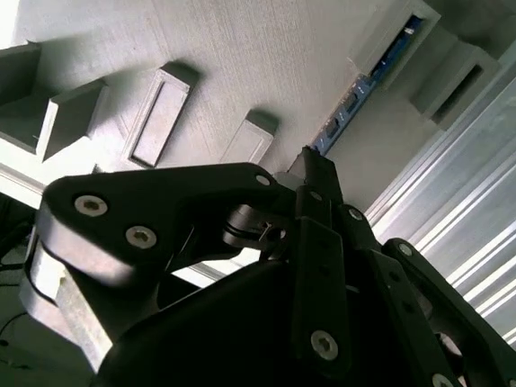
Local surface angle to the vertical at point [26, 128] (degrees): 8 degrees
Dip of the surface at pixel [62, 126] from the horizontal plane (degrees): 87 degrees
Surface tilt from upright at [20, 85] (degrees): 6 degrees
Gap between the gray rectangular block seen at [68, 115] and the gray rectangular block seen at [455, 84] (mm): 152 mm
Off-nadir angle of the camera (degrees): 30 degrees
